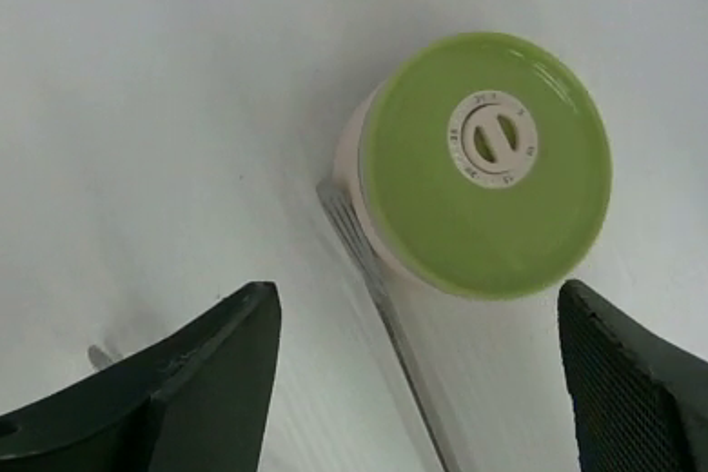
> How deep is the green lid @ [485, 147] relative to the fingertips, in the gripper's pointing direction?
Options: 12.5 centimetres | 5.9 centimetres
12.5 centimetres
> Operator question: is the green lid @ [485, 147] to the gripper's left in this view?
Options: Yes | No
No
